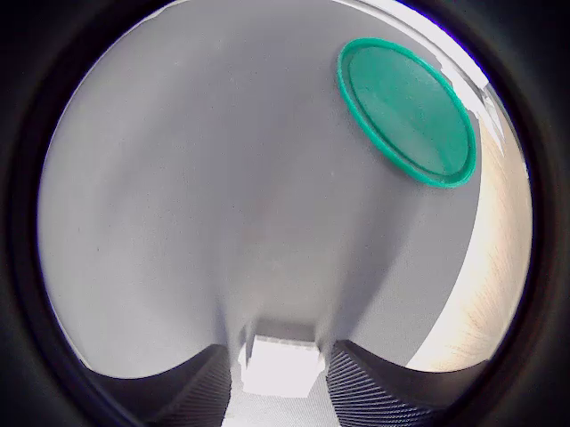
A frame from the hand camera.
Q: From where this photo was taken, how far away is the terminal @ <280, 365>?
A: About 70 mm.
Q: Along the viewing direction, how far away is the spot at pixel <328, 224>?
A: About 83 mm.
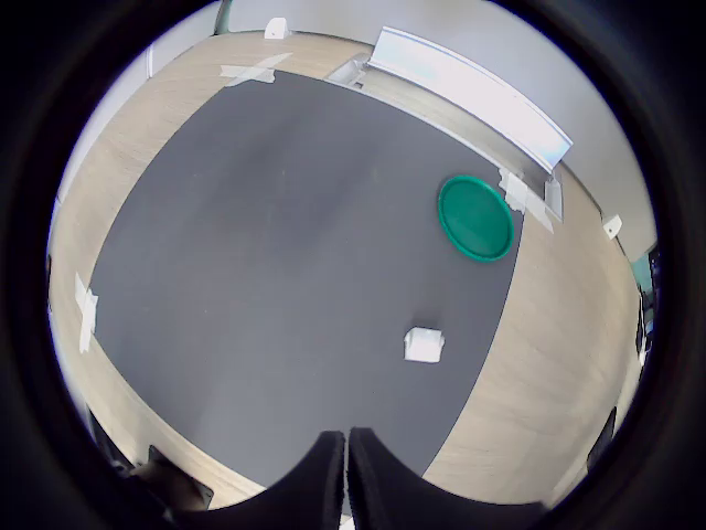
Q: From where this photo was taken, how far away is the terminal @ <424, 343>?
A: About 222 mm.
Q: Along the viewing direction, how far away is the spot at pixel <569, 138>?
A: About 267 mm.
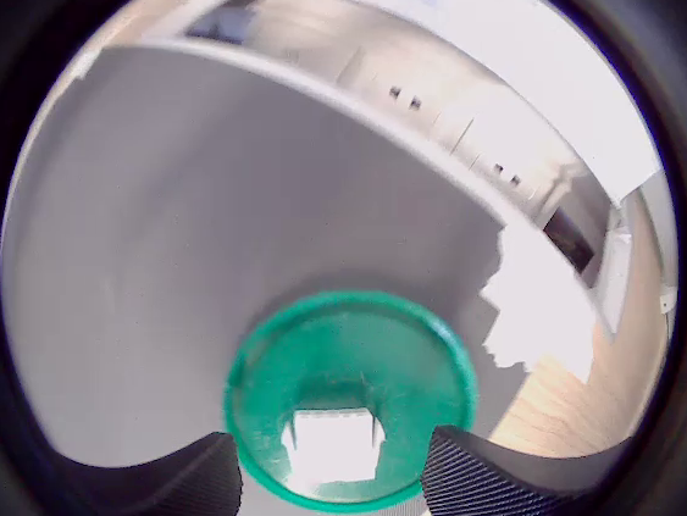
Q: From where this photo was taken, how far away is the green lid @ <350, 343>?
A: About 103 mm.
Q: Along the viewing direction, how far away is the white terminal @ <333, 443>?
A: About 91 mm.
